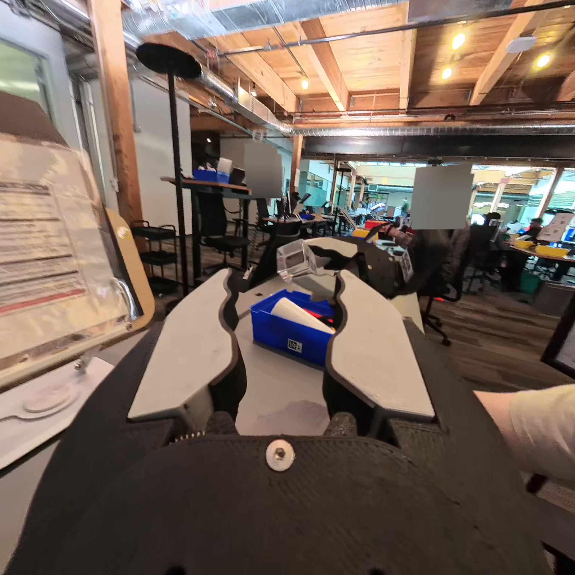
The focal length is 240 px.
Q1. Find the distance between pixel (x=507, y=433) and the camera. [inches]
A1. 12.9

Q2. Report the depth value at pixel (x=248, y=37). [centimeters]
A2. 376.6

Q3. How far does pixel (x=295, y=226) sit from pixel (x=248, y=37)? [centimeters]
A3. 420.7

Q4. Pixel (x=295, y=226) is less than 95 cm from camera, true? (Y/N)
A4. N

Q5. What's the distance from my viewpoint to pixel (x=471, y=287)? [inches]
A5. 158.8

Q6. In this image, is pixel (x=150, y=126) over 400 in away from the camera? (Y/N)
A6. N

